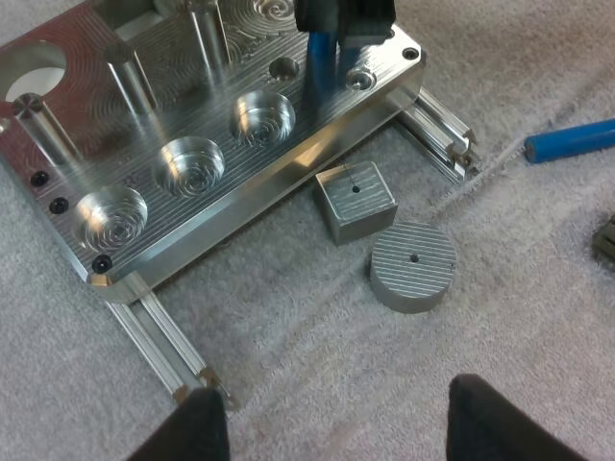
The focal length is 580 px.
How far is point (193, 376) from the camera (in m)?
0.32
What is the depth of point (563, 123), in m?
0.41
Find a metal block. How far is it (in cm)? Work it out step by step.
Pixel: (357, 204)
Endpoints: (340, 166), (370, 233)
Span in the image = √((370 - 340)² + (233 - 166)²) = 73 px
Actual span ≈ 4.6 cm
Depth = focal length · actual span / span in the image = 580 · 4.6 / 73 = 36.5 cm
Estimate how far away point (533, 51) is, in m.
0.44
